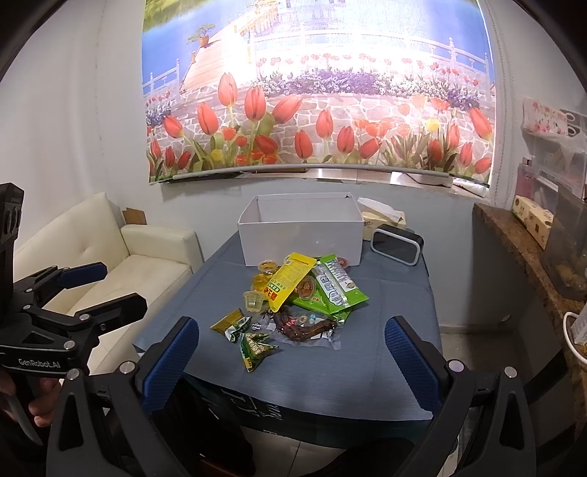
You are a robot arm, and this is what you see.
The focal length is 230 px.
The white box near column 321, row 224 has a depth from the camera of 48.2cm.
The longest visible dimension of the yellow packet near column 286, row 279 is 11.7cm.
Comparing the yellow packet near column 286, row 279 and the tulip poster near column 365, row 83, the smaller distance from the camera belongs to the yellow packet.
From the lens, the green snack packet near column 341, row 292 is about 41.4cm away.
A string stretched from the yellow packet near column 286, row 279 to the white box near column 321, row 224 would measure 14.2cm.
